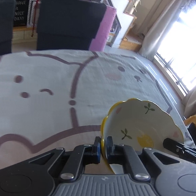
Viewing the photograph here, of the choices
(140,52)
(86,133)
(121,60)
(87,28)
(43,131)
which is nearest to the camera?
(43,131)

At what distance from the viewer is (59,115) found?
0.699ft

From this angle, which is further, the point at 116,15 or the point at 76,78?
the point at 116,15

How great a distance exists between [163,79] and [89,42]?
6.241ft

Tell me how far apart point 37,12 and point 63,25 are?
3.538 ft

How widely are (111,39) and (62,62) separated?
2.04m

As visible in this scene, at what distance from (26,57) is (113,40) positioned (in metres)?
2.09

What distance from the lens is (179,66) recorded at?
81.53 inches

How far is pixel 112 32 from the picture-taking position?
1.95 meters

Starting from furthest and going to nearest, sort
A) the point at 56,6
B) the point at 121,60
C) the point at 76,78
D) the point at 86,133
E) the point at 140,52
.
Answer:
the point at 140,52
the point at 56,6
the point at 121,60
the point at 76,78
the point at 86,133

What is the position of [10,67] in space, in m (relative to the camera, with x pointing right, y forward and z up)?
(-0.205, 0.241, 0.078)

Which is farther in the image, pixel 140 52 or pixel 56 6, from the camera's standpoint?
pixel 140 52

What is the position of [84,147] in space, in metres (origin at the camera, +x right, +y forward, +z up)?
(-0.011, 0.095, -0.039)

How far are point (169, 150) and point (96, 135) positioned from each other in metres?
0.13

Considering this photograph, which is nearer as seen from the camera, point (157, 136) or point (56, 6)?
point (157, 136)

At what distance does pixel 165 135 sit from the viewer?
188mm

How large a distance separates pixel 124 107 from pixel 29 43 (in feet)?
6.06

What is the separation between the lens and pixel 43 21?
0.59 metres

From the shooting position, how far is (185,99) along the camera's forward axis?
1836 mm

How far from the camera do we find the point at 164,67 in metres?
2.30

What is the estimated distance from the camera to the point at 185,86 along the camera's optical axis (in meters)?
1.95

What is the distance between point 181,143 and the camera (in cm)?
15.5

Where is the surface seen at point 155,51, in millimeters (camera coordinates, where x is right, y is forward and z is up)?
(1181, 2330, 993)
